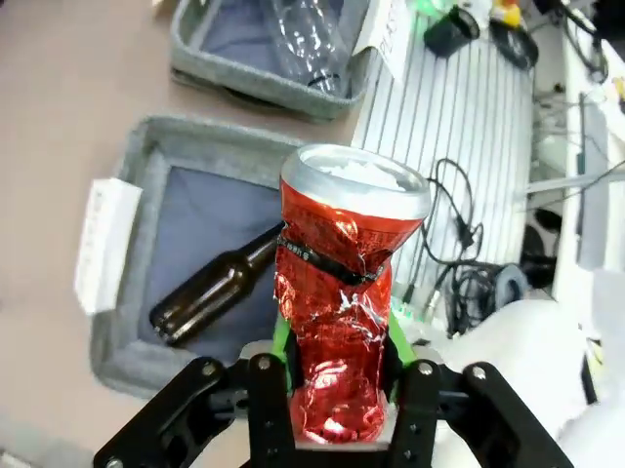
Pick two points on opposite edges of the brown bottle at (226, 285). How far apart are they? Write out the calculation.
True size ~ 5.3 cm
Edge pixels: (208, 262), (239, 301)
Size in the image = sqrt((239 - 208)**2 + (301 - 262)**2) = 50 px
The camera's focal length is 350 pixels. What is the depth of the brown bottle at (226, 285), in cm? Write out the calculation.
Depth = focal length * true size / size in the image = 350 * 5.3 / 50 = 37.1 cm
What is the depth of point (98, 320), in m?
0.299
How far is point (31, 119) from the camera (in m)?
0.331
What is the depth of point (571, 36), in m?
0.685
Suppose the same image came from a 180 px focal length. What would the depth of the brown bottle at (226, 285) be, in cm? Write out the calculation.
Depth = focal length * true size / size in the image = 180 * 5.3 / 50 = 19.1 cm
